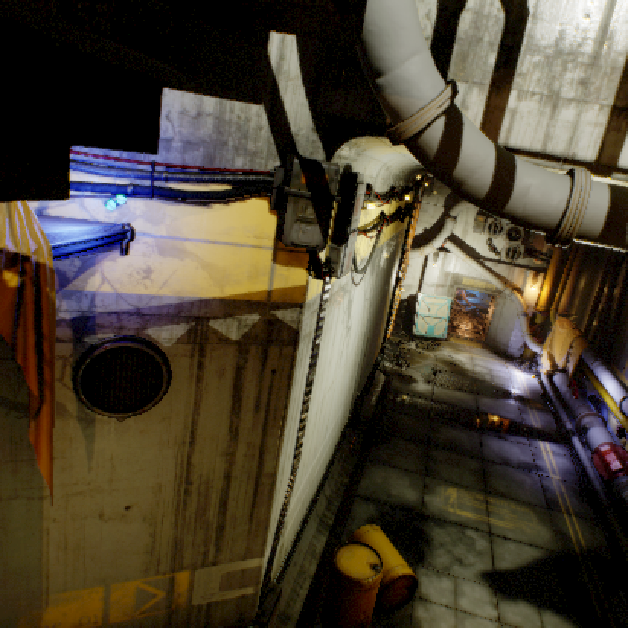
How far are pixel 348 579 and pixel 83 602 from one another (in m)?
3.45

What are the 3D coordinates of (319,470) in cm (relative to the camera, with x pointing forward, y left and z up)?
(918, -13, -291)

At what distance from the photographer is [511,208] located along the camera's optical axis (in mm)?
3787

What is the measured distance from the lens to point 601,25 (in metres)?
3.78

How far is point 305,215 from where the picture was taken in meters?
4.52

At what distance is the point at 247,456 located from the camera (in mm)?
5612

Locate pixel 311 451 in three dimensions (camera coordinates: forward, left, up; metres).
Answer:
(7.84, 0.01, -2.20)

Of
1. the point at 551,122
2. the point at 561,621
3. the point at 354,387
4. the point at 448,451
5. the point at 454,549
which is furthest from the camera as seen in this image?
the point at 448,451

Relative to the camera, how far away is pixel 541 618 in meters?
8.24

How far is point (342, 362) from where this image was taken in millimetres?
8828

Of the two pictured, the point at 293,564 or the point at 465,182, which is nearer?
the point at 465,182

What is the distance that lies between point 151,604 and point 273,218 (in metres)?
4.63

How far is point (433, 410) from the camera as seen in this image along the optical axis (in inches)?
603

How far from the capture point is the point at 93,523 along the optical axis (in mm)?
5274

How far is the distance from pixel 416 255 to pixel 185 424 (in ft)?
58.5

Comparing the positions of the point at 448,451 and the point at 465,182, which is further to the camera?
the point at 448,451

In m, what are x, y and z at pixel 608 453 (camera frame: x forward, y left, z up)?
(12.66, -8.08, -3.81)

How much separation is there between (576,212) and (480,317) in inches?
959

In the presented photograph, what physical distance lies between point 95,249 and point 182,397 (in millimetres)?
1737

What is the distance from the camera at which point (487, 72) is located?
4099mm

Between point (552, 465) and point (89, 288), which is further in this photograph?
point (552, 465)

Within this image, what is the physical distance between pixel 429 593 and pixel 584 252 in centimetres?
1628

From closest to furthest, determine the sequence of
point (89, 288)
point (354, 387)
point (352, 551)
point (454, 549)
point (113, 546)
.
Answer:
point (89, 288), point (113, 546), point (352, 551), point (454, 549), point (354, 387)
